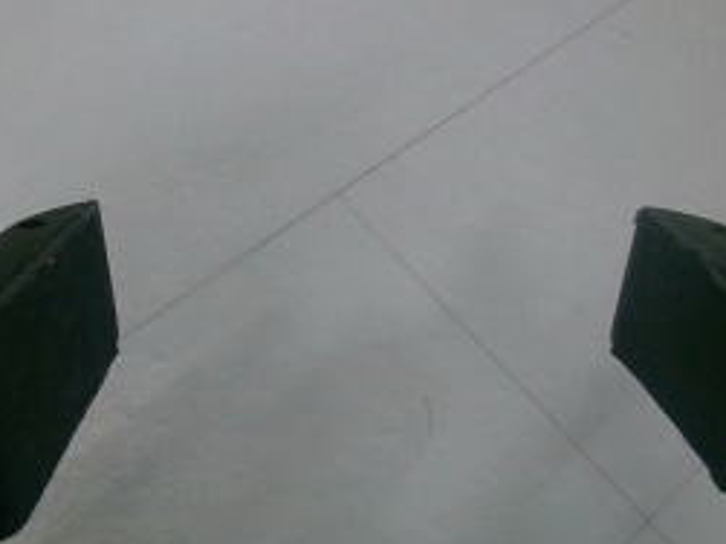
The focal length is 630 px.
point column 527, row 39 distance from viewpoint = 16.9 cm
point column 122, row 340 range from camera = 12.4 cm
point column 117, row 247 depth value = 13.3 cm
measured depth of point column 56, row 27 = 16.1 cm
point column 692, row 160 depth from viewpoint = 15.5 cm
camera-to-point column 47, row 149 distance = 14.4 cm
